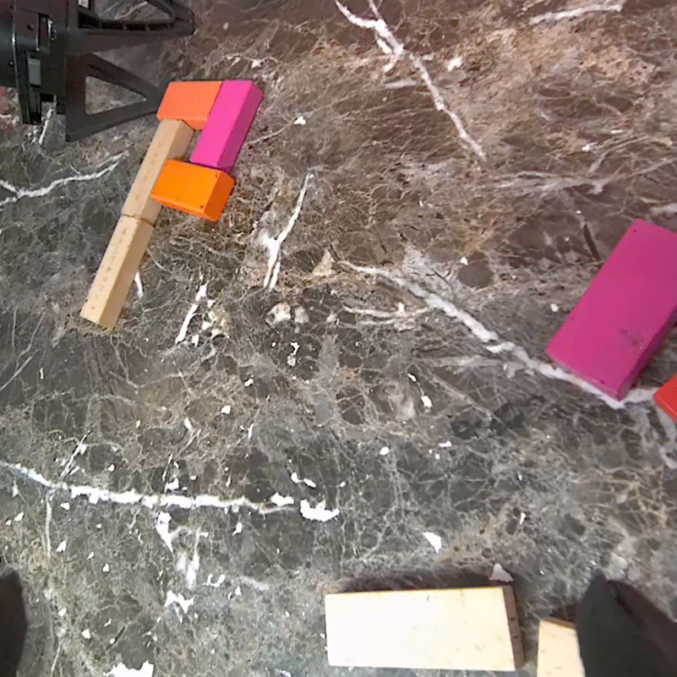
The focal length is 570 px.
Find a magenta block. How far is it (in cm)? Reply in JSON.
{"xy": [237, 101], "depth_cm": 38.3}
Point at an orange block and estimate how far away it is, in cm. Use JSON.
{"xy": [193, 189], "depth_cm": 38.0}
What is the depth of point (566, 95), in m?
0.27
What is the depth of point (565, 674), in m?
0.19
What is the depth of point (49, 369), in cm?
43.2
